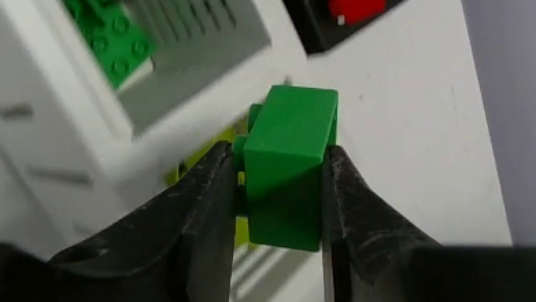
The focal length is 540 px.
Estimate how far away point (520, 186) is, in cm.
65.9
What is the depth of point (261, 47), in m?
0.23
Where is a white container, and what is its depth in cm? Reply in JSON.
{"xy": [92, 148], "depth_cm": 18.1}
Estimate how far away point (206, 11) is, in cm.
25.4
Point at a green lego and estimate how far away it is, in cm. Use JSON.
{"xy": [292, 128], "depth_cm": 14.1}
